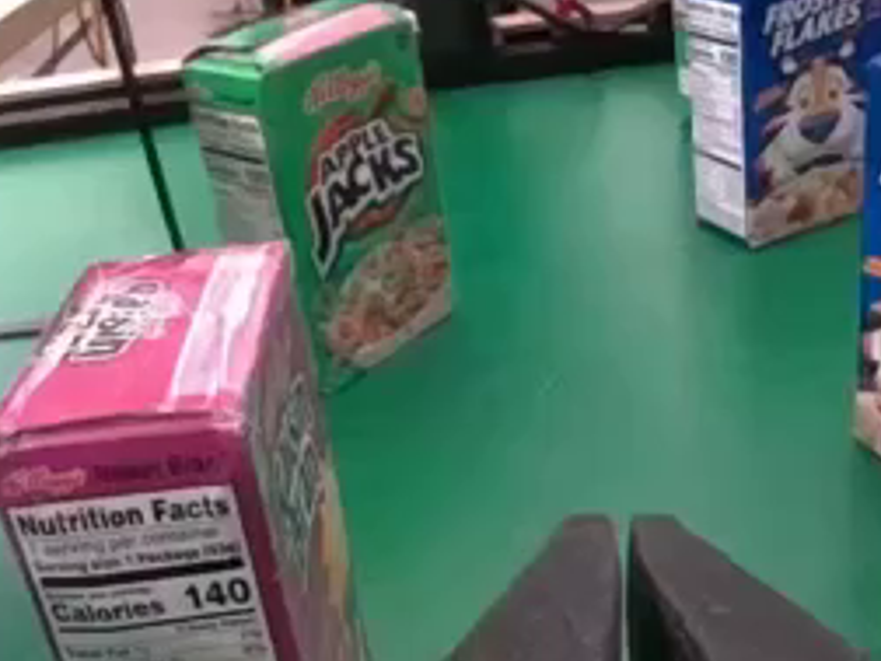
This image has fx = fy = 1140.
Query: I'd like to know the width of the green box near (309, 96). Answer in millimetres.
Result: 79
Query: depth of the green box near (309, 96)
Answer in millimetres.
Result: 373
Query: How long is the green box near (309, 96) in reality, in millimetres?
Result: 128
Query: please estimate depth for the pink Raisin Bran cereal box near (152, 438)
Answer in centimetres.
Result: 17.5
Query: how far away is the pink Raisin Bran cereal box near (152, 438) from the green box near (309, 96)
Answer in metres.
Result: 0.223
